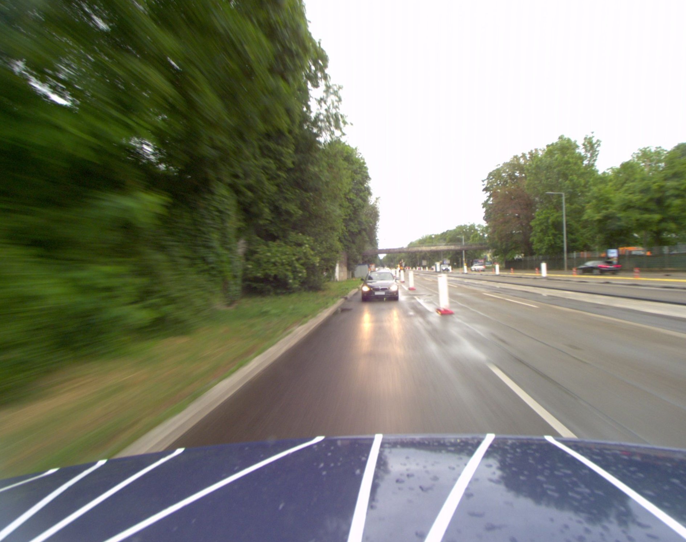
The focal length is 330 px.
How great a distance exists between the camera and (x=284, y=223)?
16.9 m

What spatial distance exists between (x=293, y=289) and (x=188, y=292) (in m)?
6.87

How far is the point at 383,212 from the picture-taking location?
5993 cm

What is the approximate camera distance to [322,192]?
17864 millimetres

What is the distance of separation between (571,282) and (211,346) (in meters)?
17.6

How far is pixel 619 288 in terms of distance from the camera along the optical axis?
12417mm

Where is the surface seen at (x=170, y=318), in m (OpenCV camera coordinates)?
(-3.55, 1.00, 7.39)

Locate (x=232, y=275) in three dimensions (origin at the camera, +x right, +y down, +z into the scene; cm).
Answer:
(-386, 16, 1240)

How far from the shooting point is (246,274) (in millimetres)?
15191

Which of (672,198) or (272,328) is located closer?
(272,328)

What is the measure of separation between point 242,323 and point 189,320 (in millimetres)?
1970

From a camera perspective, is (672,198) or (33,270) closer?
(33,270)

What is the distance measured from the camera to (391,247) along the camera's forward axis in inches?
2859

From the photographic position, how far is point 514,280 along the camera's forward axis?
2146cm

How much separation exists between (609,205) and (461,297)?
118 feet

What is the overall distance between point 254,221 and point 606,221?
129 feet

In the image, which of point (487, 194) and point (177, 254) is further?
point (487, 194)

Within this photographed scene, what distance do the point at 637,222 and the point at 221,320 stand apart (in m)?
38.5

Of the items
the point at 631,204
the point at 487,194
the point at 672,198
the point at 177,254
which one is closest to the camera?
the point at 177,254

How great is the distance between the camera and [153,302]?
300 inches

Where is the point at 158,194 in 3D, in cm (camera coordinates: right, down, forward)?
(-526, -222, 1025)

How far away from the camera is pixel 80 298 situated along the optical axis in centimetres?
520

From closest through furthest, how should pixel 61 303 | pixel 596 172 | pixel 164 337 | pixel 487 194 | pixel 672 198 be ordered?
pixel 61 303
pixel 164 337
pixel 672 198
pixel 596 172
pixel 487 194
